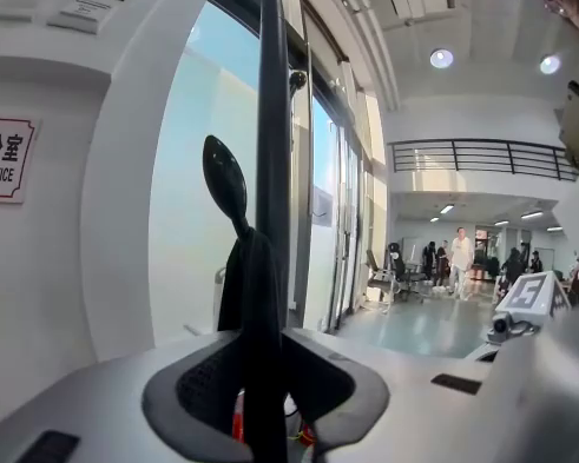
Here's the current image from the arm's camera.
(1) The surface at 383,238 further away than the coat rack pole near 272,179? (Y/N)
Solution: Y
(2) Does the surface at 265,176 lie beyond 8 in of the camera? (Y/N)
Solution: N
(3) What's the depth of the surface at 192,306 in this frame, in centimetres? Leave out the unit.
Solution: 59.2
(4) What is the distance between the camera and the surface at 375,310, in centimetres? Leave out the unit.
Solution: 278.7
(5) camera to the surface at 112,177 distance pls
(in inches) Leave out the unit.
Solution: 6.1
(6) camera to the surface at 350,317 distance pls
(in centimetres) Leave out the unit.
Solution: 243.8
